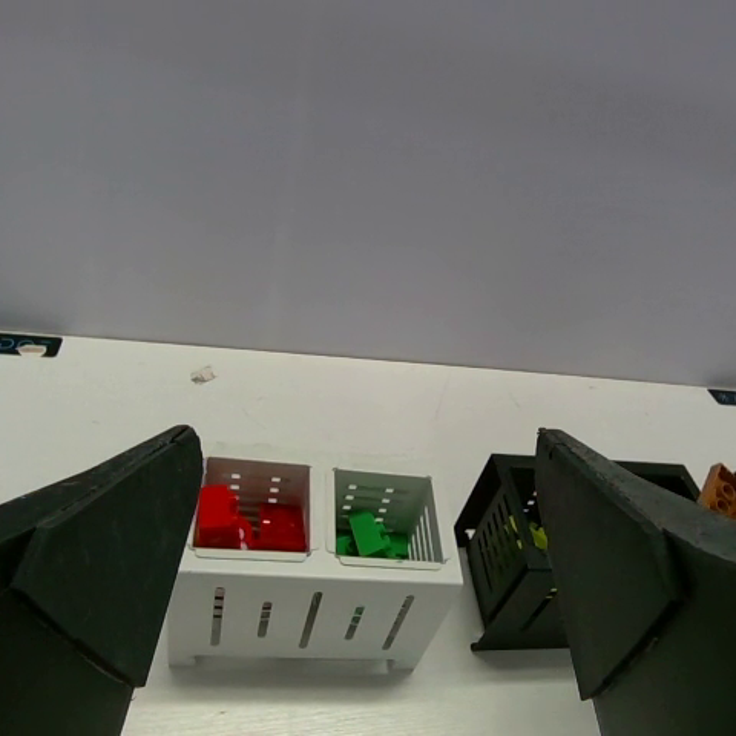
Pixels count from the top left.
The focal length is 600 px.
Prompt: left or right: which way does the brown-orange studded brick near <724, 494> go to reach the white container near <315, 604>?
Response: left

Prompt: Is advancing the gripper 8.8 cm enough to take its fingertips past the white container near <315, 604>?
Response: yes

